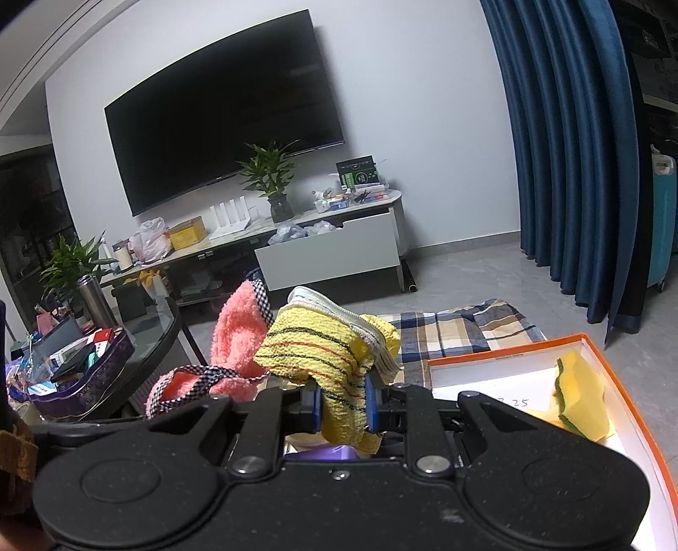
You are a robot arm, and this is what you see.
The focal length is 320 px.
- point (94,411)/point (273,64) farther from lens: Point (273,64).
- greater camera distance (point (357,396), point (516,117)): Point (516,117).
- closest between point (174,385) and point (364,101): Point (174,385).
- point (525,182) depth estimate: 130 cm.
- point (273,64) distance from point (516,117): 122 cm.
